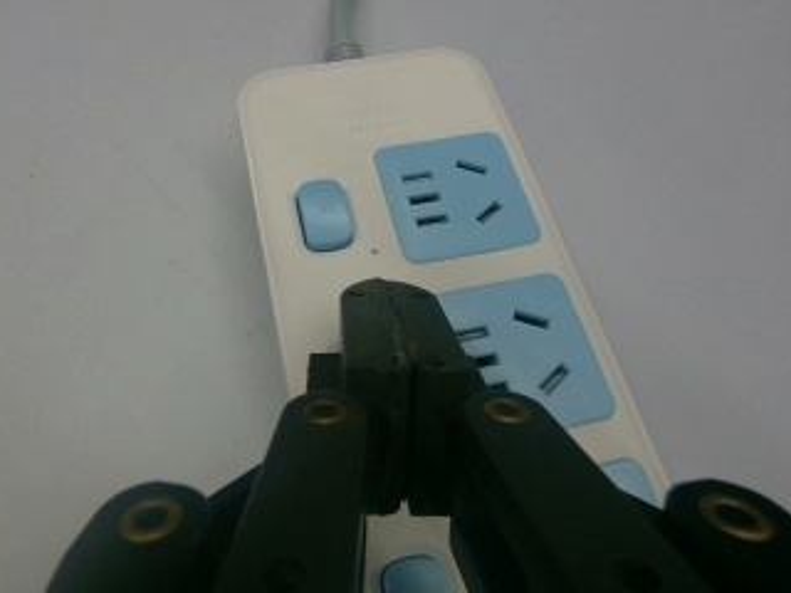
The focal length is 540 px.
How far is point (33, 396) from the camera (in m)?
0.138
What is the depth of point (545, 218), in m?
0.130
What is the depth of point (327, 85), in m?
0.147
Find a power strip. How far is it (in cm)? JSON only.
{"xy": [307, 137], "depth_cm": 13.9}
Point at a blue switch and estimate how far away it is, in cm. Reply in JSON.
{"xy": [325, 213], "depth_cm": 12.7}
